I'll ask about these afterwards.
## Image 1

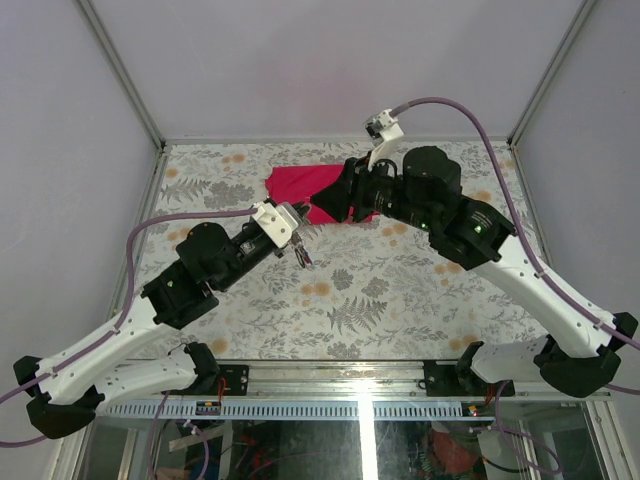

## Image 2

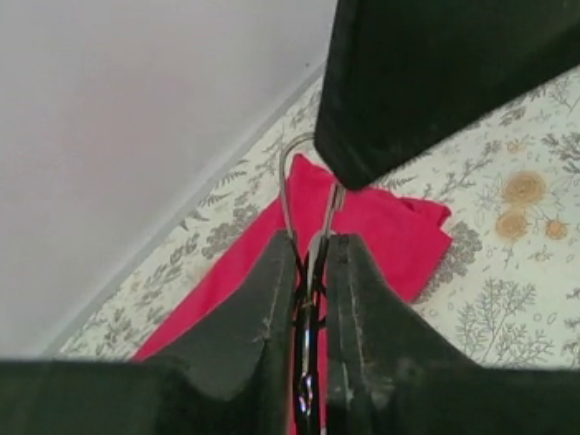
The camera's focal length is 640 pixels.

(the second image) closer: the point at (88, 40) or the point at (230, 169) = The point at (88, 40).
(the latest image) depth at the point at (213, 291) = 664 millimetres.
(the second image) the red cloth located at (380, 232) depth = 605 millimetres.
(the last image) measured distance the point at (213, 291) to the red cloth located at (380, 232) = 183 millimetres.
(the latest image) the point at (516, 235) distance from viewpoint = 559 millimetres.
